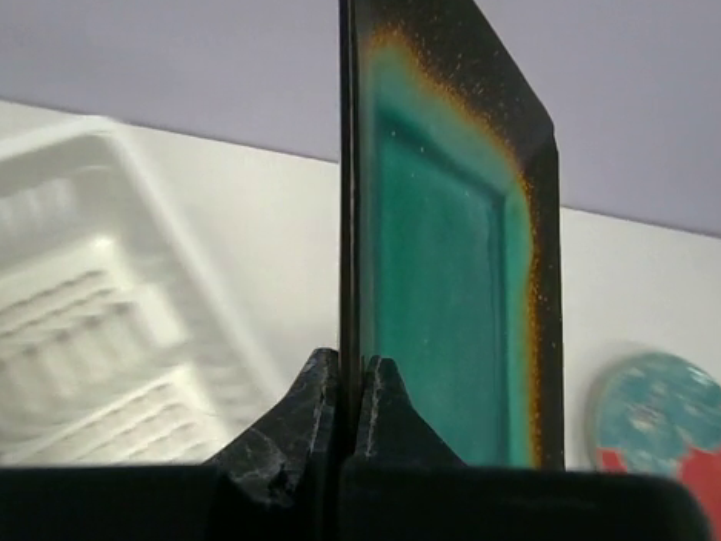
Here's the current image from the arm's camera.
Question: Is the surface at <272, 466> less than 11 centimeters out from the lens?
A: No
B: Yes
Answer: B

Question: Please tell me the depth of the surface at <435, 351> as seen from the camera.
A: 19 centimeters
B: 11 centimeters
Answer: A

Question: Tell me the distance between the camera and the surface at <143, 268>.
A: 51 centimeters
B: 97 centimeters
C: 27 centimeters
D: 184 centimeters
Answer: A

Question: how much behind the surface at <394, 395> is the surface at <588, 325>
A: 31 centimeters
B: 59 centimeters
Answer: B

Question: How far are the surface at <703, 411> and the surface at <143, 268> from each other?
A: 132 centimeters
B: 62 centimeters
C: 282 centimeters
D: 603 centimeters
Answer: B

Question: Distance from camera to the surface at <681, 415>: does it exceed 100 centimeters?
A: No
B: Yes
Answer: A

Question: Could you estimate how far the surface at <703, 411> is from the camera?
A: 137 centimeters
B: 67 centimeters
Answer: B

